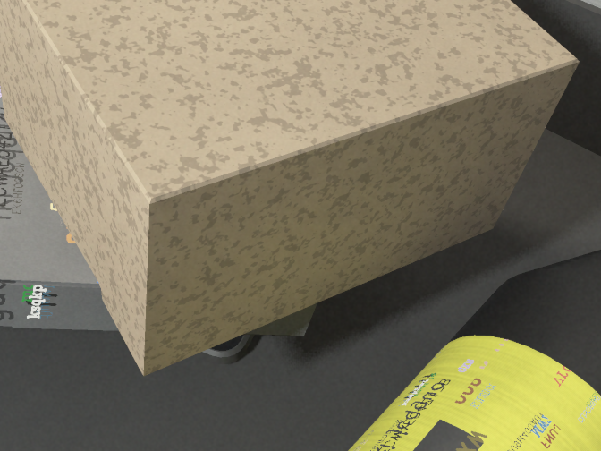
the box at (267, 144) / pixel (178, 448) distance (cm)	14.5
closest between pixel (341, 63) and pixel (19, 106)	pixel (341, 63)
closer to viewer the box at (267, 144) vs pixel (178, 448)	box at (267, 144)
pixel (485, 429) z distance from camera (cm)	23.6
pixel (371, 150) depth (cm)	23.5
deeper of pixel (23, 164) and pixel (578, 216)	pixel (578, 216)
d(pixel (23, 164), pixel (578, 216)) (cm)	24.9
